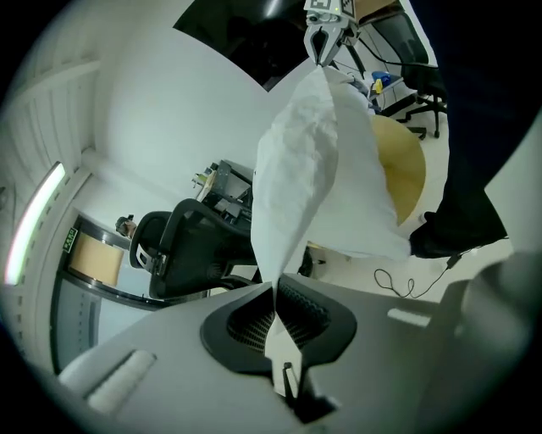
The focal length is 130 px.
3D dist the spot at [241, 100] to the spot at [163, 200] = 1.78 m
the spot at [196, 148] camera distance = 1.23 m
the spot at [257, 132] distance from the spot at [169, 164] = 1.20 m
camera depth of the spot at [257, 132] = 1.16 m
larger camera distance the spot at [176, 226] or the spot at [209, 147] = the spot at [209, 147]
